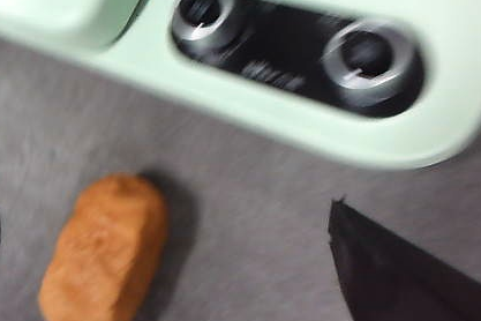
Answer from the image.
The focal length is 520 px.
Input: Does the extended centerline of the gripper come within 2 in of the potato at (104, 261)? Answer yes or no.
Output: No.
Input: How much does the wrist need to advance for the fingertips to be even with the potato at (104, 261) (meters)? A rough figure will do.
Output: Approximately 0.12 m.
